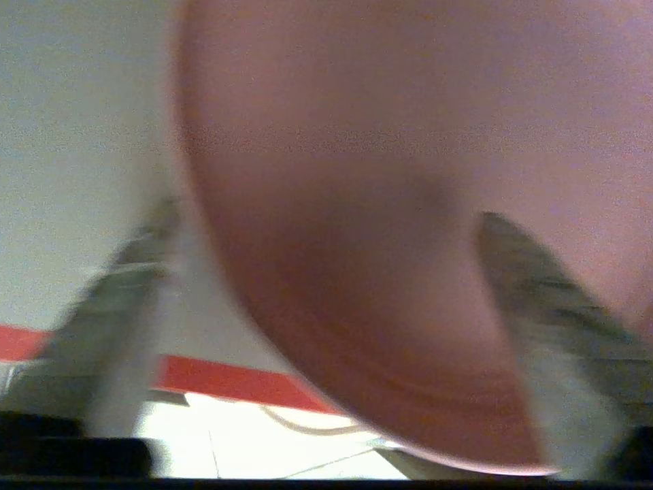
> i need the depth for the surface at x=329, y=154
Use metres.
0.129 m
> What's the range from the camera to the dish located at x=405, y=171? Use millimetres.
138 mm
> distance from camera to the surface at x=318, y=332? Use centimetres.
11.7 cm
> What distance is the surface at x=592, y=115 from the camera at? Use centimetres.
15.8 cm
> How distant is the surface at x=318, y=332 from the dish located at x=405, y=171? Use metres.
0.057 m
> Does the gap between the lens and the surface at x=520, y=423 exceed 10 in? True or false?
false
